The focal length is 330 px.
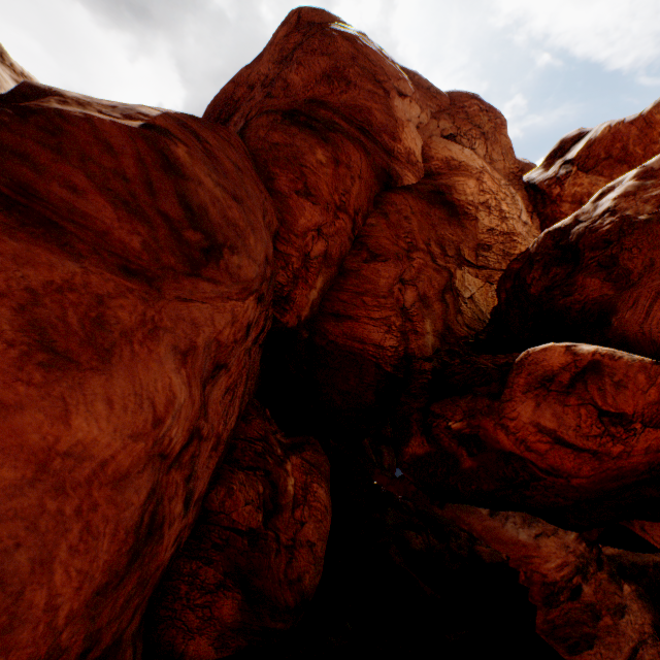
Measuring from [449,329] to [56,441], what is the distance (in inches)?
625

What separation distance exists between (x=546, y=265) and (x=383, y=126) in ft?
36.6

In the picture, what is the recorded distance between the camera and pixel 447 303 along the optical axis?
55.6 ft

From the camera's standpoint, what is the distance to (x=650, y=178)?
9.84 m

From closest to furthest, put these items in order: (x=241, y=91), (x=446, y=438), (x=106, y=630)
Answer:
(x=106, y=630), (x=446, y=438), (x=241, y=91)

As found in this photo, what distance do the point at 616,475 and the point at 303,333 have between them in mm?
13045

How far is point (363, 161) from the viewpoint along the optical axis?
15930 mm

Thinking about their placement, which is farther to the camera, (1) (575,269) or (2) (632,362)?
(1) (575,269)

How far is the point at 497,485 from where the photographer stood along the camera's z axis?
1065 centimetres

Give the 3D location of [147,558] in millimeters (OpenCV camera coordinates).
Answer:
(-4417, 5543, 8008)

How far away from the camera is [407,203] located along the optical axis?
664 inches

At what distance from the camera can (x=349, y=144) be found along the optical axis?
15547 mm

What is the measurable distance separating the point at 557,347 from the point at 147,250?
1071 cm

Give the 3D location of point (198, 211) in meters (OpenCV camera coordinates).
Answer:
(-3.81, -3.42, 9.57)

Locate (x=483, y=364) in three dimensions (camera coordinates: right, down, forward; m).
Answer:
(5.60, 1.26, 12.06)

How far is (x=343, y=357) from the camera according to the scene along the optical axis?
16344mm

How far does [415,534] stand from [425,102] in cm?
3096

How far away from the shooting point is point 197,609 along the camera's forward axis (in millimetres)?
9914

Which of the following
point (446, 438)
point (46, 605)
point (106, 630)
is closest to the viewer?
point (46, 605)

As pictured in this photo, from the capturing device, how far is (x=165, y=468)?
8.38 m

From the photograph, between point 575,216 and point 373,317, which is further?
point 373,317

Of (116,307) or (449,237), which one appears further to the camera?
(449,237)

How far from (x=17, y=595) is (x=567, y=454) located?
11.7 meters
